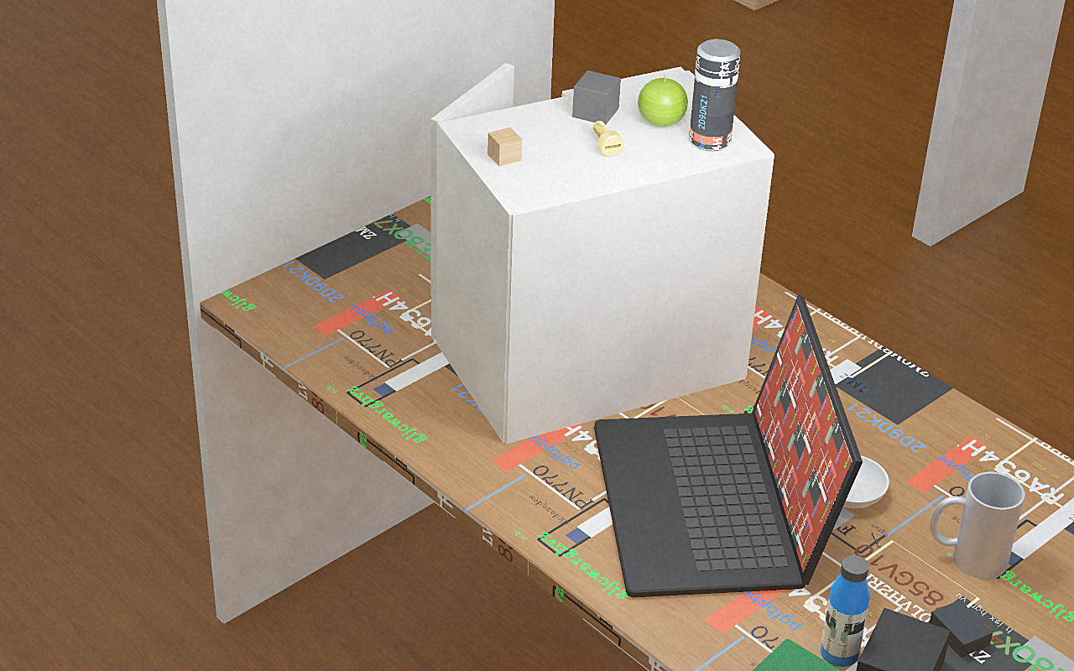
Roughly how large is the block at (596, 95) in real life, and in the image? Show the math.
True size ≈ 6.2 cm
Opposite edges: (592, 122), (600, 74)
Apparent size = √((600 - 592)² + (122 - 74)²) = 49 px
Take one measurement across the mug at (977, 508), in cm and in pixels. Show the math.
True size ≈ 12.4 cm
Opposite edges: (962, 570), (986, 472)
Apparent size = √((986 - 962)² + (570 - 472)²) = 101 px
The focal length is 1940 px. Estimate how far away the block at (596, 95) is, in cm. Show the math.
Distance from the camera = focal length · true size / apparent size = 1940 · 6.2 / 49 = 245.5 cm
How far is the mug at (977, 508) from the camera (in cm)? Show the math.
Distance from the camera = focal length · true size / apparent size = 1940 · 12.4 / 101 = 238.2 cm
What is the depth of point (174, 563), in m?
3.23
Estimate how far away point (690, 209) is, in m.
2.42
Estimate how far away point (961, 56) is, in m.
3.77
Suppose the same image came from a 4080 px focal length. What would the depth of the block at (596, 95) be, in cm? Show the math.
Distance from the camera = focal length · true size / apparent size = 4080 · 6.2 / 49 = 516.2 cm
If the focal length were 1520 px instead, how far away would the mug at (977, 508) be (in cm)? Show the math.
Distance from the camera = focal length · true size / apparent size = 1520 · 12.4 / 101 = 186.6 cm
